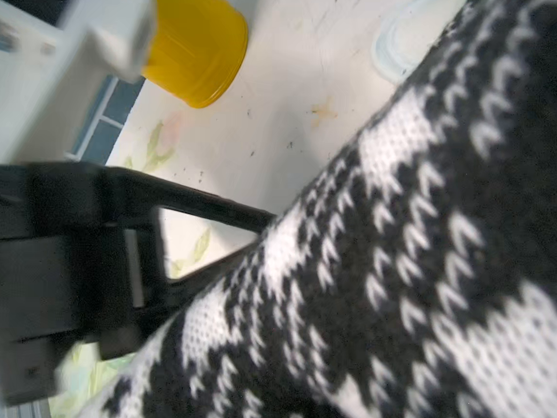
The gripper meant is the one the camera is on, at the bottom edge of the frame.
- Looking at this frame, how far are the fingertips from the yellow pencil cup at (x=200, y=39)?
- Roughly 25.8 cm.
